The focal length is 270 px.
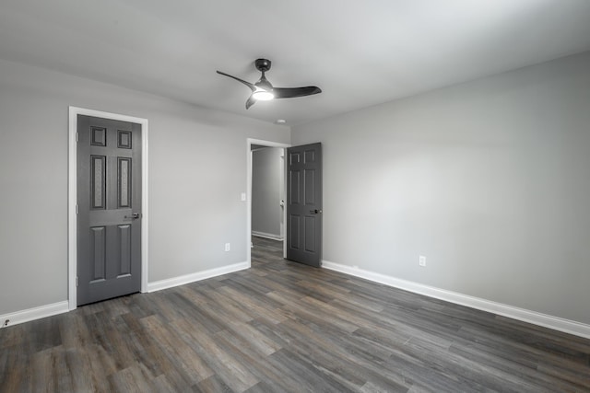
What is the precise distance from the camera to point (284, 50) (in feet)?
7.73

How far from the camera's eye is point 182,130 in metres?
3.72

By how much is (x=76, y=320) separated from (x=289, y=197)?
339 cm

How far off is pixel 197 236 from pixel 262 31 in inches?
113

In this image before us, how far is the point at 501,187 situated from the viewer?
9.26ft

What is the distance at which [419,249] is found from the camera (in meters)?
3.43

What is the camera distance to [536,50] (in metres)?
2.37

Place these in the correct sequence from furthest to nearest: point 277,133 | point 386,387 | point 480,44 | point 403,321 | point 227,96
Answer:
point 277,133, point 227,96, point 403,321, point 480,44, point 386,387

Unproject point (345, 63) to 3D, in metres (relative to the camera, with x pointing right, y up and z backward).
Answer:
(0.49, 1.30, -2.62)

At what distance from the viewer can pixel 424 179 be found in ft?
11.1

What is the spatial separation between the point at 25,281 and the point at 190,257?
166 cm

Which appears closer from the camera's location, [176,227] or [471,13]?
[471,13]

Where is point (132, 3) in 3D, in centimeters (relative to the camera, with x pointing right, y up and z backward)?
(-109, 130, -180)

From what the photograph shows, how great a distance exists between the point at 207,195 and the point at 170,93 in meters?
1.47

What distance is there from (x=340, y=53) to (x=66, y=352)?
3.43 meters

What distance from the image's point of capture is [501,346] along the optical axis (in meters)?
2.27

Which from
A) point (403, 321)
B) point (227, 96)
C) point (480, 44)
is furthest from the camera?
point (227, 96)

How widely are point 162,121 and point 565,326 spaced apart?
491 cm

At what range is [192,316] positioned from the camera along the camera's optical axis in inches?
110

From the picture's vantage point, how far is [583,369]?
1969 millimetres

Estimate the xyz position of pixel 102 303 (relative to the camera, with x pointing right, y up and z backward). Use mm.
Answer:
(-2225, -1238, -3090)

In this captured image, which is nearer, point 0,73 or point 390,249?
point 0,73
